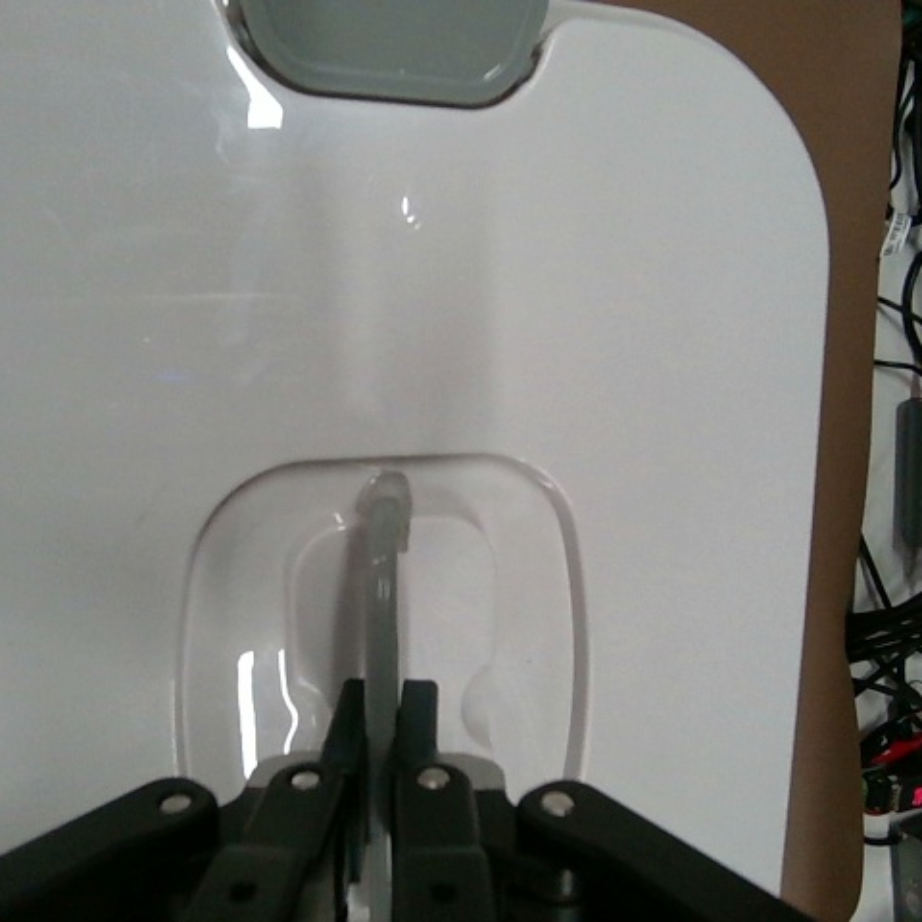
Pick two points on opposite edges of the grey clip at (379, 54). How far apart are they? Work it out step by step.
Physical size ≈ 6.1 cm
Opposite edges: (248, 54), (536, 54)
Size in pixels = 536 - 248 = 288 px
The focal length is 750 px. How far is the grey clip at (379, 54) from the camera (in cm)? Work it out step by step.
Depth = focal length · physical size / size in pixels = 750 · 6.1 / 288 = 15.9 cm
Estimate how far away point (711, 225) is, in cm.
17.7
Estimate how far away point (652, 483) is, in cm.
18.6
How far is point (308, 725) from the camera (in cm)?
17.6
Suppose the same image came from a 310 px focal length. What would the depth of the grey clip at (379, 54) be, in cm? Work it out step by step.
Depth = focal length · physical size / size in pixels = 310 · 6.1 / 288 = 6.6 cm
